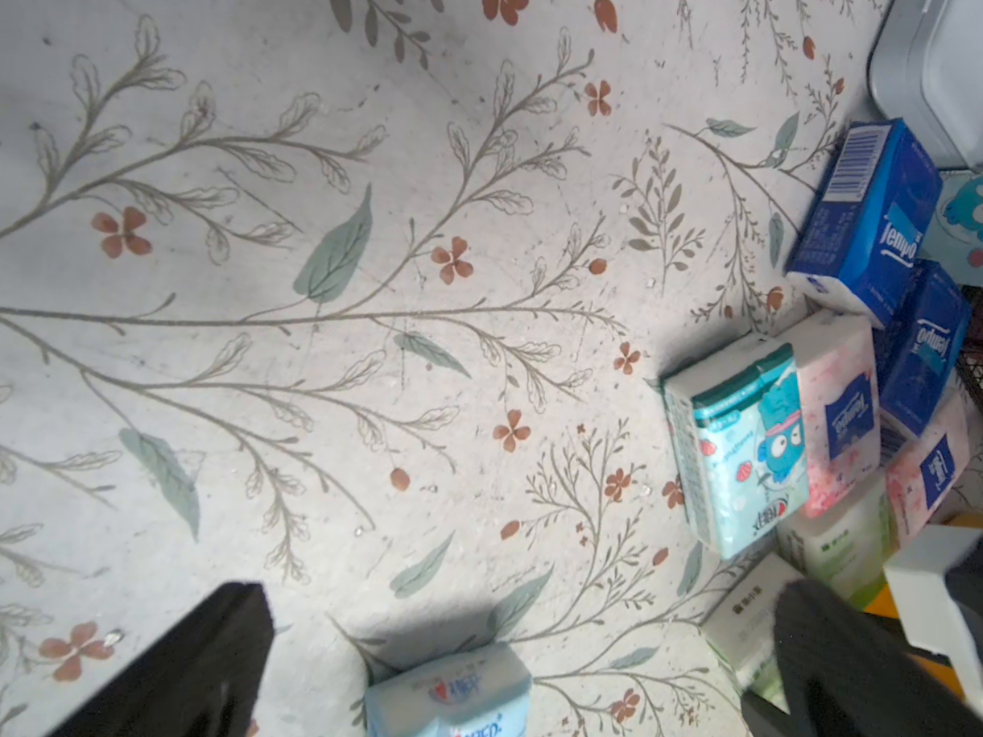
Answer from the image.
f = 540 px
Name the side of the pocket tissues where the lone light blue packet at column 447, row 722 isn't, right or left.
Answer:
right
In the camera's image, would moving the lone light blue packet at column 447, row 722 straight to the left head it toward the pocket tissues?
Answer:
no
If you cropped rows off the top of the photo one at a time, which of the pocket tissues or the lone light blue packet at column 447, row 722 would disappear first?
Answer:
the pocket tissues
